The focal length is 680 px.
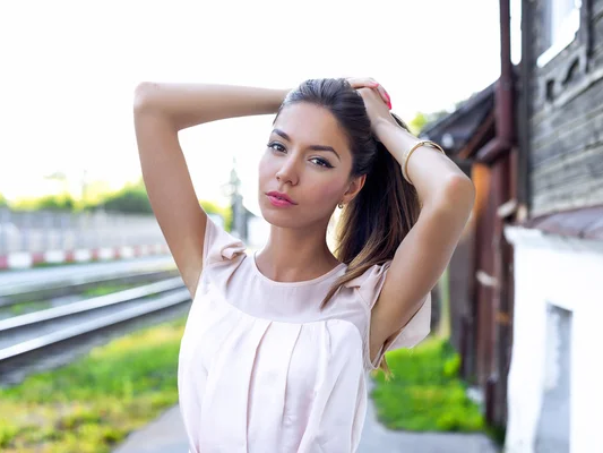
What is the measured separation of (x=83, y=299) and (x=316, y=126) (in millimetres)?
14343

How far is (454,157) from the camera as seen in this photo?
832 cm

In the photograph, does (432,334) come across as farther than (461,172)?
Yes

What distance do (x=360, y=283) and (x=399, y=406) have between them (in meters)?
5.05

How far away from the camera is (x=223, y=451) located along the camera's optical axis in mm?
1764

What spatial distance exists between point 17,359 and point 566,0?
22.9 ft

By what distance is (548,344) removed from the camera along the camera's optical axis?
4.10 metres

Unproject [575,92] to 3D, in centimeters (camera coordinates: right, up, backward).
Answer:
(161, 79, -400)

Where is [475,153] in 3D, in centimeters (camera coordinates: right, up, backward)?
(206, 86, -804)

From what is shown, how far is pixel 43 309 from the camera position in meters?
12.8

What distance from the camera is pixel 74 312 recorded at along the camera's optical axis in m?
12.3

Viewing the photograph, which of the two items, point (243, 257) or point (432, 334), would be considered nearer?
point (243, 257)

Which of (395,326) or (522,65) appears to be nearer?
(395,326)

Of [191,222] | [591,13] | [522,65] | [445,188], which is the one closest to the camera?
[445,188]

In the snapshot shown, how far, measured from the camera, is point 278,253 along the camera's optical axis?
2.03 m

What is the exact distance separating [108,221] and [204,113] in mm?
36027

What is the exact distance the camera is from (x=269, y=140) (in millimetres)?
1875

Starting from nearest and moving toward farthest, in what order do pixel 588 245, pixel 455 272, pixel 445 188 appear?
pixel 445 188
pixel 588 245
pixel 455 272

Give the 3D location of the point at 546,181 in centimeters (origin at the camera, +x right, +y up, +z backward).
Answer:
(173, 32, -481)

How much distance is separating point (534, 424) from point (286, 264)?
9.24ft

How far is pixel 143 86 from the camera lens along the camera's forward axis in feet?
6.57

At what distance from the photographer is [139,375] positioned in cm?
795

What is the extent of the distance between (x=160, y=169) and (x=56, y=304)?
12897 millimetres
